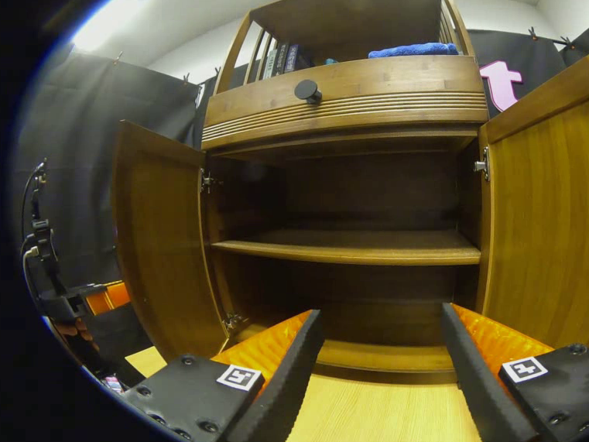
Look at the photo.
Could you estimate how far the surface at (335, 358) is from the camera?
~509 millimeters
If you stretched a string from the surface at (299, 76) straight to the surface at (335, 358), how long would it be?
~701 millimeters
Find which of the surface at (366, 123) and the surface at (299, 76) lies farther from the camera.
the surface at (299, 76)
